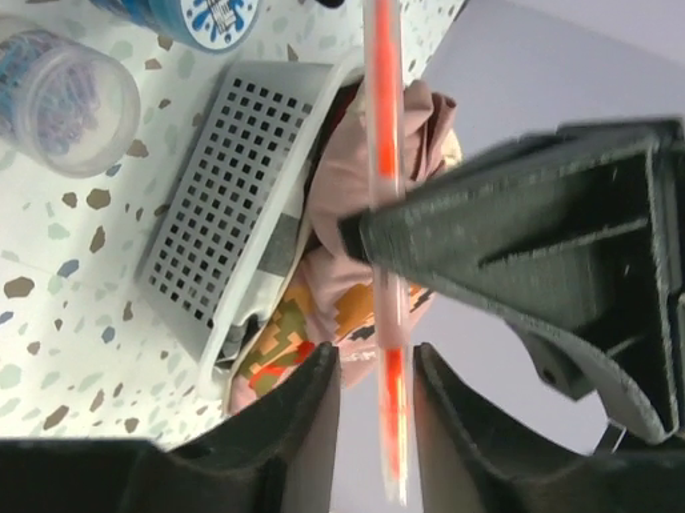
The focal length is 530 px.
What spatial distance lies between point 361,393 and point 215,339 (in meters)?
0.38

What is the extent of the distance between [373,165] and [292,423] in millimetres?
76

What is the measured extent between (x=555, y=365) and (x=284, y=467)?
0.15 m

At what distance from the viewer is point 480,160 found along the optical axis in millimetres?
166

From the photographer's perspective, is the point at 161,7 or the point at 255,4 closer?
the point at 161,7

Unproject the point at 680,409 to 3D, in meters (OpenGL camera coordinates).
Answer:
(0.108, -0.049, -0.157)

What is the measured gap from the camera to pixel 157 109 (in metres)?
0.36

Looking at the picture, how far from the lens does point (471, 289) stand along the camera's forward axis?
0.474ft

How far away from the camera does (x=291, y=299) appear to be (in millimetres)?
370

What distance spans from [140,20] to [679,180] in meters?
0.25

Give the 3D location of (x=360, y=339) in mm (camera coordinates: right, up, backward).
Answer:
(16, -71, -447)

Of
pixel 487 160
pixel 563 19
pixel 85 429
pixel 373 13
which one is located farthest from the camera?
pixel 563 19

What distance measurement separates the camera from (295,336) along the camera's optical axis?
1.224ft

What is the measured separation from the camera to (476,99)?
77.2 cm

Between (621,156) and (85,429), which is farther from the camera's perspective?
(85,429)

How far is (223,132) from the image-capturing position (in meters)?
0.38

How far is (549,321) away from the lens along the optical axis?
15.1 centimetres

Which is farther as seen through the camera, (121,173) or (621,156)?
(121,173)

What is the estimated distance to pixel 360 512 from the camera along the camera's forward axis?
64.4cm

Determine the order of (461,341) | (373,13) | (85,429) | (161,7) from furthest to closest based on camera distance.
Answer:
1. (461,341)
2. (85,429)
3. (161,7)
4. (373,13)

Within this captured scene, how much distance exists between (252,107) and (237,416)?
1.018 ft

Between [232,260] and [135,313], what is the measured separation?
0.13 meters

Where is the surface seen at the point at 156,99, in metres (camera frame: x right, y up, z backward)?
(-0.121, 0.102, -0.355)
